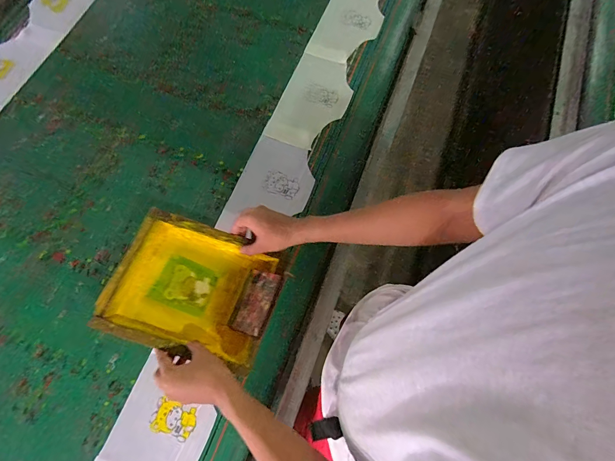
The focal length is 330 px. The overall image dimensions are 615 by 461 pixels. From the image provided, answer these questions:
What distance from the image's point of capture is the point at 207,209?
808 millimetres

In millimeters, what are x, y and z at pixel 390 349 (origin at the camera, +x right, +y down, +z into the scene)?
(94, 135, 371)

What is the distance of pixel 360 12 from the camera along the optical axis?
3.415 feet

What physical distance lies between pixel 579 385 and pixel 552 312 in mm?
47

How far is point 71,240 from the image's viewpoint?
31.03 inches

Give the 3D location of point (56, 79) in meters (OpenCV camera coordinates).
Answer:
(-0.634, -0.381, 0.830)

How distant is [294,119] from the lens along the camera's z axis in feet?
2.916

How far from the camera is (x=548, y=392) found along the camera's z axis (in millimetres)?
199

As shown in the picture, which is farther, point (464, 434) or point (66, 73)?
point (66, 73)

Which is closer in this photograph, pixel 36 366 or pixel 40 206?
pixel 36 366

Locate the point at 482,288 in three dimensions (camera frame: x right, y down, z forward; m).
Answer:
(0.151, 0.050, 0.284)

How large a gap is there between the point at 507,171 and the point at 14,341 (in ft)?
3.128

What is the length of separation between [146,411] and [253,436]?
1.067 feet

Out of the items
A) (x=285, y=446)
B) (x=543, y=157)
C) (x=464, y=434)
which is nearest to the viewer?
(x=464, y=434)

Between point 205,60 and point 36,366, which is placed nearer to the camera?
point 36,366

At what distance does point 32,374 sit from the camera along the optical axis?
66.8 centimetres

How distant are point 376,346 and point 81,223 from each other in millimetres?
765

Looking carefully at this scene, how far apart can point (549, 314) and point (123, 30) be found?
0.971 meters

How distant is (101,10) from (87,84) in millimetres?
179

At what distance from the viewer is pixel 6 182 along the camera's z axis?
2.689ft

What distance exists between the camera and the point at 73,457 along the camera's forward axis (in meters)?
0.643

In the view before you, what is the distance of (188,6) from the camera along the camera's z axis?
73.0 centimetres

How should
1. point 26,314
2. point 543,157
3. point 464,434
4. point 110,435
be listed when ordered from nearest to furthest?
point 464,434
point 543,157
point 110,435
point 26,314
